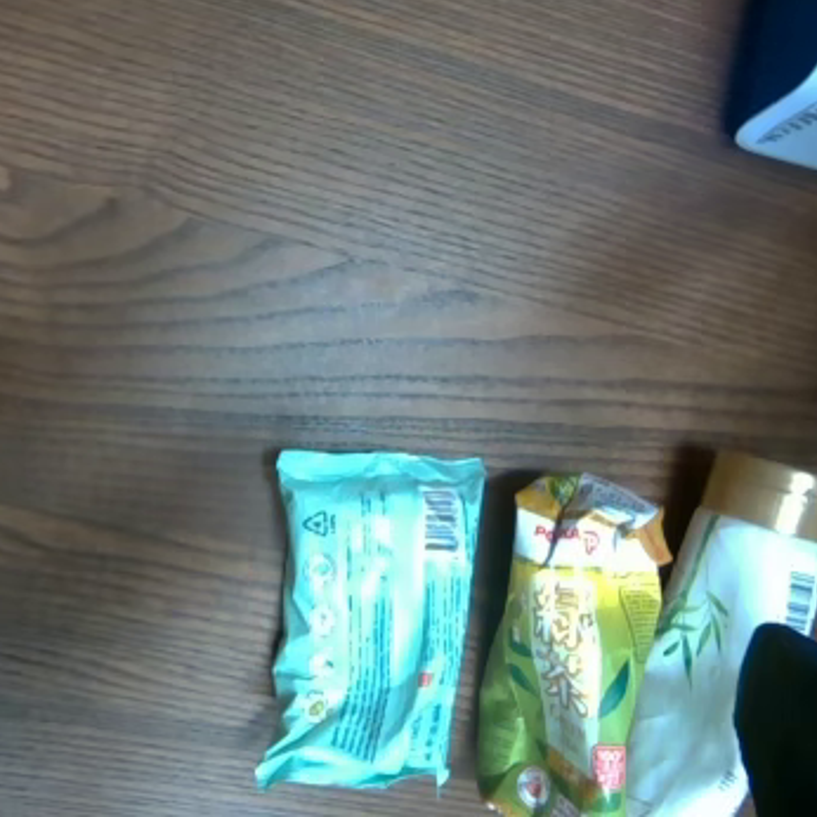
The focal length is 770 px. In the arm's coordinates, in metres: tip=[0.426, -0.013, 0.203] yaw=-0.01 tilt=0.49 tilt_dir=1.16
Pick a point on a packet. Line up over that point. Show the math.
Packet: at (383, 508)
Going straight down, the gripper lands at: (217, 474)
Gap right in the picture ≈ 0.060 m
Gap up in the picture ≈ -0.011 m
Picture right, in the arm's axes = (cos(yaw), sin(yaw)) = (cos(-0.01), sin(-0.01)) = (1.000, -0.010)
Picture up, in the arm's axes = (-sin(yaw), cos(yaw)) = (0.010, 1.000)
Move = gap right × picture right + gap up × picture up = 0.060 × (1.000, -0.010) + (-0.011) × (0.010, 1.000) = (0.060, -0.012) m
Target = tip + move = (0.426, -0.013) + (0.060, -0.012) = (0.486, -0.025) m
Length of the move = √(0.060² + (-0.012)²) = 0.061 m
Lined up to begin with (within 0.02 m)? 0.061 ≥ 0.02, so no
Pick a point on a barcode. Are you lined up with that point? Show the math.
Barcode: at (442, 501)
Going straight down, the gripper lands at: (217, 474)
Gap right in the picture ≈ 0.085 m
Gap up in the picture ≈ -0.009 m
Picture right, in the arm's axes = (cos(yaw), sin(yaw)) = (cos(-0.01), sin(-0.01)) = (1.000, -0.010)
Picture up, in the arm's axes = (-sin(yaw), cos(yaw)) = (0.010, 1.000)
Move = gap right × picture right + gap up × picture up = 0.085 × (1.000, -0.010) + (-0.009) × (0.010, 1.000) = (0.085, -0.010) m
Target = tip + move = (0.426, -0.013) + (0.085, -0.010) = (0.511, -0.023) m
Length of the move = √(0.085² + (-0.010)²) = 0.086 m
Lined up (within 0.02 m)? 0.086 ≥ 0.02, so no
